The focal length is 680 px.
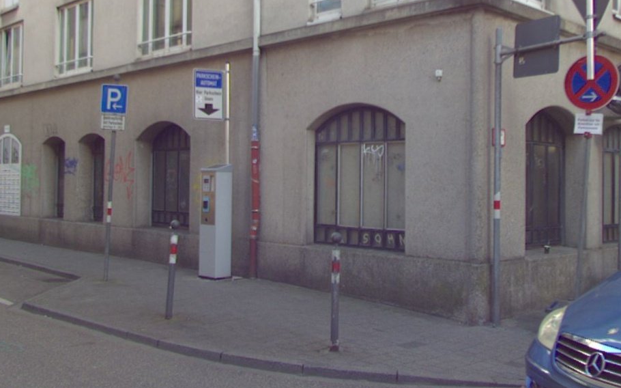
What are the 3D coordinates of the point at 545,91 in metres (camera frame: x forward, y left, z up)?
(8.55, -2.93, 1.24)

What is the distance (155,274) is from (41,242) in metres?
5.40

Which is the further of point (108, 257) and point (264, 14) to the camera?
point (108, 257)

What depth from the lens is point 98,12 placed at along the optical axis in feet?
44.2

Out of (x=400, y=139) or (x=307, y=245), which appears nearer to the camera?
(x=400, y=139)

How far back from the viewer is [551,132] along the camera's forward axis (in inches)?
378

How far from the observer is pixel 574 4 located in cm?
923

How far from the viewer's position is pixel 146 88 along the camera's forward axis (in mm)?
12312

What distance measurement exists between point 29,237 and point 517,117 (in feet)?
39.0

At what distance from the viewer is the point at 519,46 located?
292 inches

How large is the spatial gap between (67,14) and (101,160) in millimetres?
3341

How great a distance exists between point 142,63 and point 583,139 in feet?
24.6

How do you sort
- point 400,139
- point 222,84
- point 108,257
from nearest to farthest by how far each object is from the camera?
point 400,139 < point 222,84 < point 108,257

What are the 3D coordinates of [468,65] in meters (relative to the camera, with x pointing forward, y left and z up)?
(7.77, -1.80, 1.43)

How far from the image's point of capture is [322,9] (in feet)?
31.6

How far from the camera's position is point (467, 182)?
781 centimetres

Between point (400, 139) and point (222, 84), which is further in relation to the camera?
point (222, 84)

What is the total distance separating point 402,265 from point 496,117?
6.75 feet

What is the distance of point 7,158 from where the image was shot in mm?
16524

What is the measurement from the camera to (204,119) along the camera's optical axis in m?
10.1

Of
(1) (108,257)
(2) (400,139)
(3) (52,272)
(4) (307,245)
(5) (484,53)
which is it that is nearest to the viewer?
(5) (484,53)

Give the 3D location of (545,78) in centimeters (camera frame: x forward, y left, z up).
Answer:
(867, -298, 143)

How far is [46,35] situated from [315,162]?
8.74 meters
